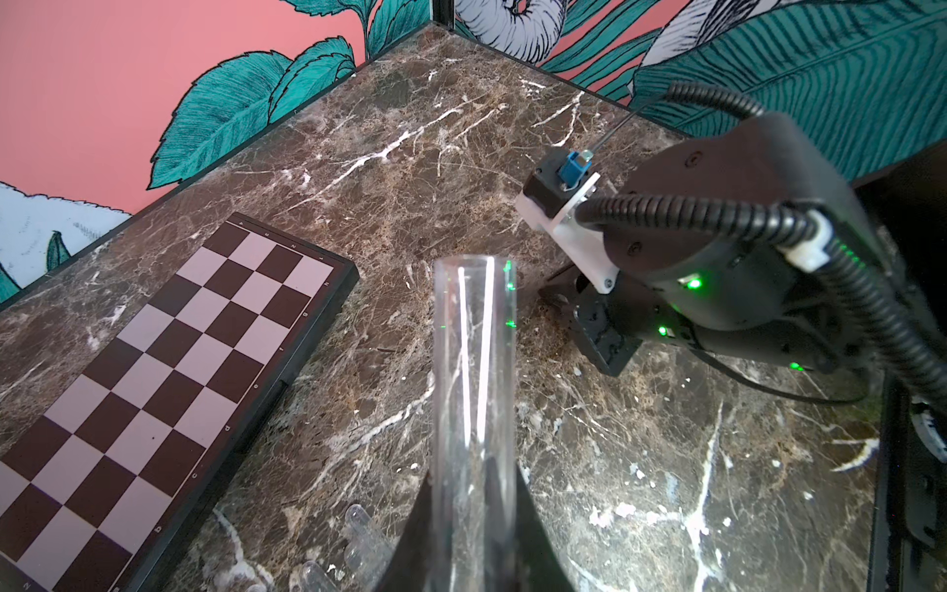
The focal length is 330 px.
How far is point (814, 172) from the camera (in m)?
0.107
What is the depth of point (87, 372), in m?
0.264
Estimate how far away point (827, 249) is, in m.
0.106
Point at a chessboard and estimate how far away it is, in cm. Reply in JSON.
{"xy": [116, 473], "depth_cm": 23.2}
